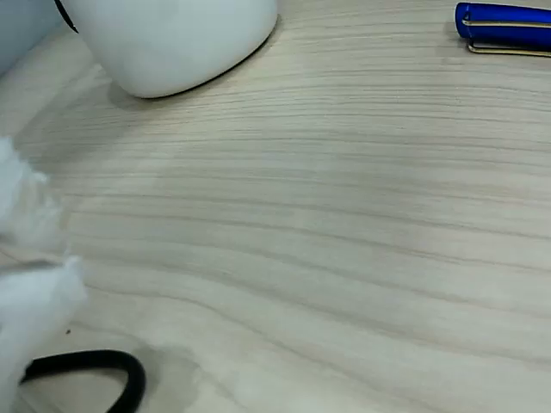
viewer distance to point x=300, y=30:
0.183 meters
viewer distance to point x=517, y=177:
0.097 meters
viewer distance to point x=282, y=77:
0.160 meters
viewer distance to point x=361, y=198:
0.109 meters
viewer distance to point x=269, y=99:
0.153 meters
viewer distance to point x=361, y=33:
0.164 meters
